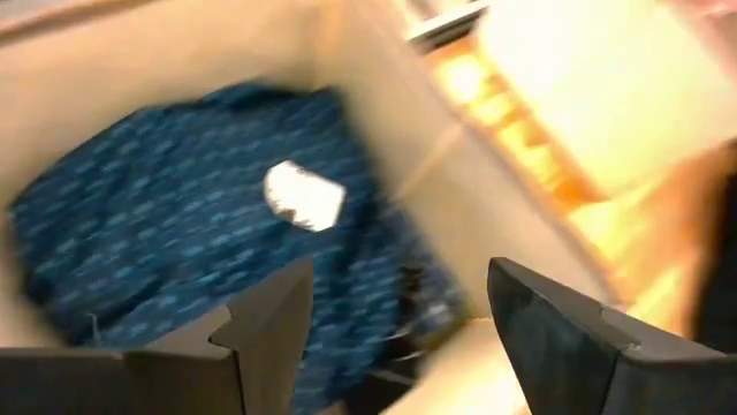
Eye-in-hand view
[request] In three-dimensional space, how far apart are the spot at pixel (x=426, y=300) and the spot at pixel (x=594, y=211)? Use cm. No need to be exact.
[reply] about 29 centimeters
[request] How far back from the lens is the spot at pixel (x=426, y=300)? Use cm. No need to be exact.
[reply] about 33 centimeters
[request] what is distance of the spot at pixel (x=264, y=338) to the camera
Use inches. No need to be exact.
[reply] about 3 inches
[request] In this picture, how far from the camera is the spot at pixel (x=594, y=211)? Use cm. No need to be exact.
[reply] about 47 centimeters
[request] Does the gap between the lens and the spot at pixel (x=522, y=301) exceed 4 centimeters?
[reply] yes
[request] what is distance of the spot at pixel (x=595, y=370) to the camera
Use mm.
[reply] about 64 millimeters
